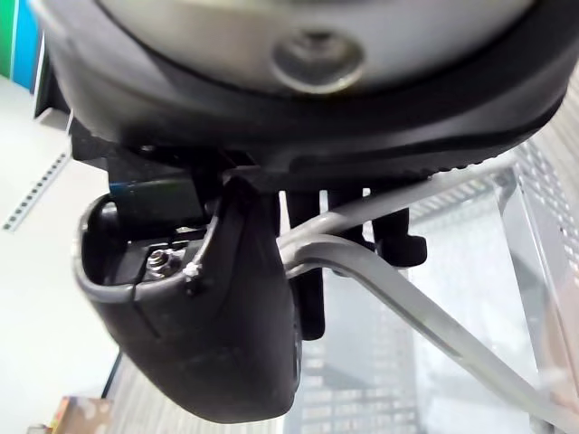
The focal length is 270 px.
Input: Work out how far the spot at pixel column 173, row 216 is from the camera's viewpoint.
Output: Around 6.1 centimeters
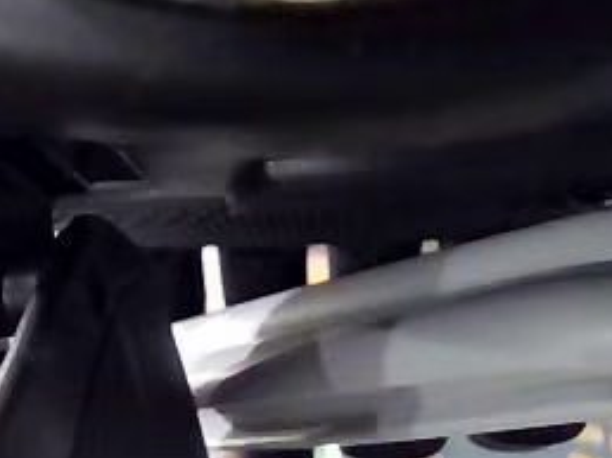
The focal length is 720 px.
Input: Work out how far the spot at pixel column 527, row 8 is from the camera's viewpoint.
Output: Around 5.7 centimeters
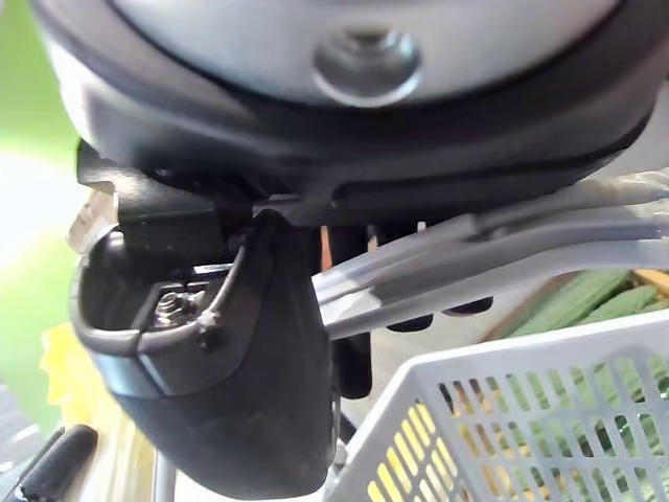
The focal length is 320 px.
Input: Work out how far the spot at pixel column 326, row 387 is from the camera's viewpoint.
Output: Around 8.0 centimeters
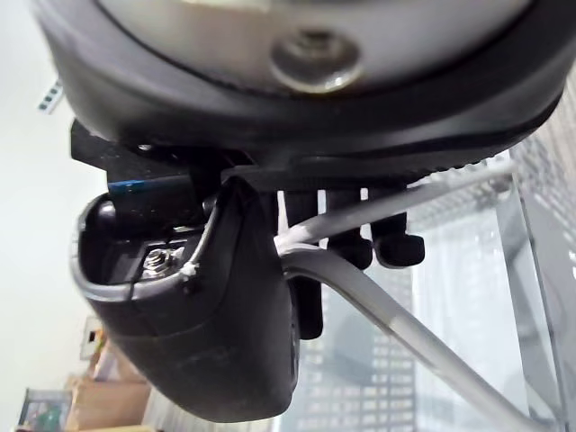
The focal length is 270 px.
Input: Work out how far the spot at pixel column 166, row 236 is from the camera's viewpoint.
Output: Around 6.1 centimeters
